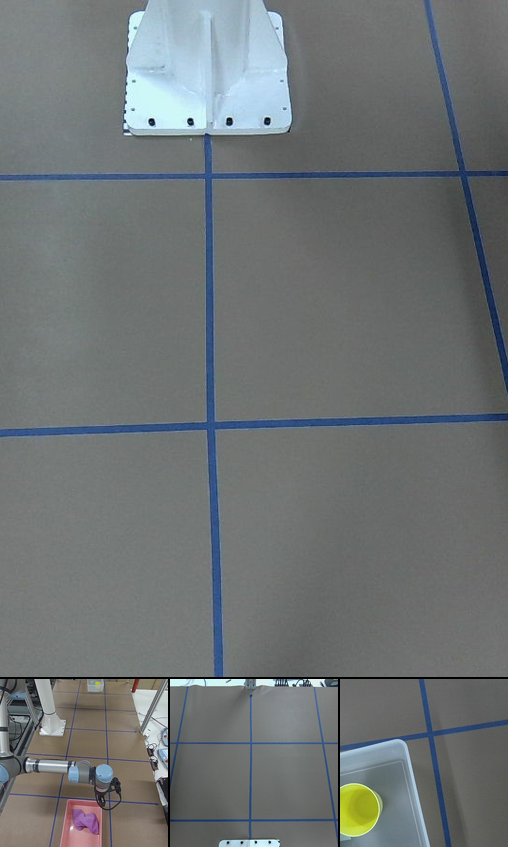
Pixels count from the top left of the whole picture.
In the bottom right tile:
Is the yellow cup at (x=353, y=809) nearer than 700 millimeters to the camera or not?
Yes.
Note to self: check how much farther the spot at (x=474, y=804) is from the camera than the spot at (x=354, y=754). A rough figure will do.
That's about 89 millimeters.
Between the spot at (x=355, y=744) and the yellow cup at (x=353, y=809), how far is it? A rough figure will do.
roughly 123 millimeters
Give me the direct distance from the spot at (x=469, y=776) to the spot at (x=458, y=736). A rough figure will do.
Around 79 millimeters.
What distance separates the spot at (x=469, y=776) from the camera? A rough figure will do.
Approximately 396 millimeters.
The spot at (x=458, y=736) is how far from the camera? A rough figure will do.
That's 404 millimeters.
What's the distance to the spot at (x=469, y=696) from the camera position? A rough figure will do.
Roughly 416 millimeters.
